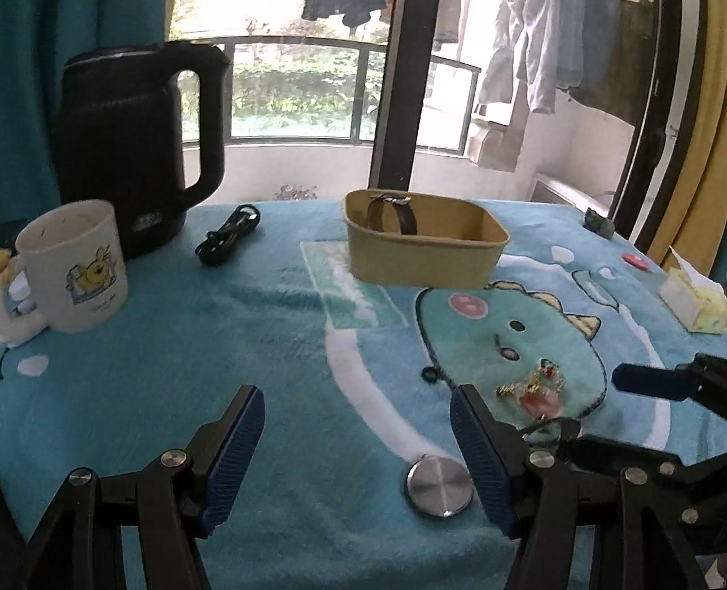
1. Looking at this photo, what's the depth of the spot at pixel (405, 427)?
19.7 centimetres.
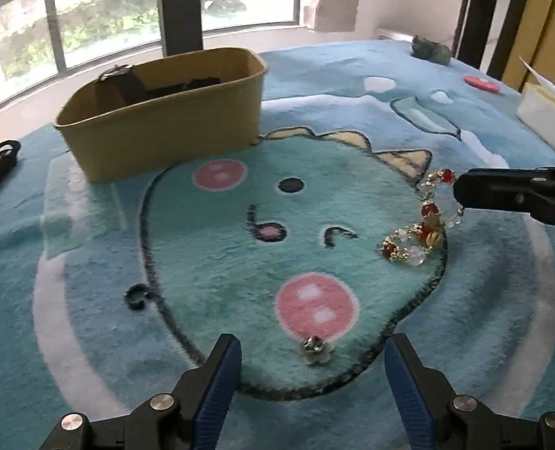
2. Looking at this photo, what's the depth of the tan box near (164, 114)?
19.3 centimetres.
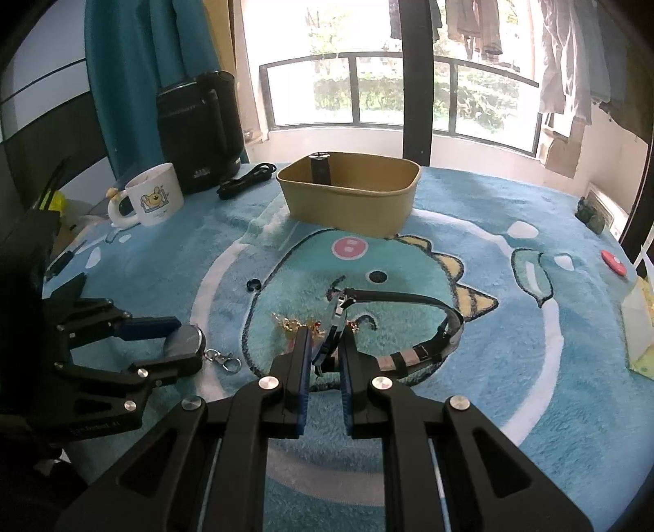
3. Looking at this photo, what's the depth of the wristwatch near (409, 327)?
17.4 centimetres.
